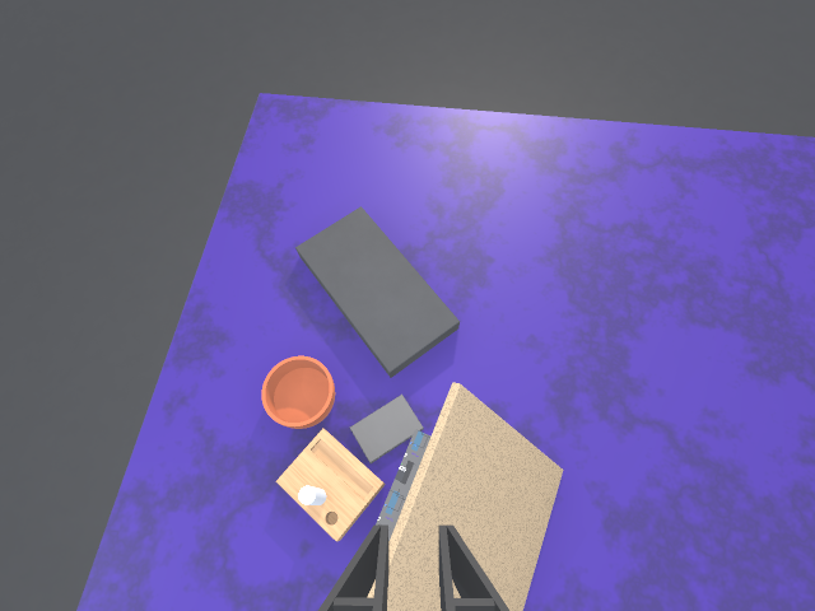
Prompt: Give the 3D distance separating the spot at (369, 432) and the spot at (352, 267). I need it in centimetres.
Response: 18.9cm

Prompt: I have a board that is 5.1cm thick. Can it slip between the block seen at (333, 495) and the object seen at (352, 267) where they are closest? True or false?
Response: true

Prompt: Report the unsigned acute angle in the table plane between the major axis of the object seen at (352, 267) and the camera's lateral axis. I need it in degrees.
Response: 53°

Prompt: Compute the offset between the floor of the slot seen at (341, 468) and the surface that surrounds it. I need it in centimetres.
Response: 0.5cm

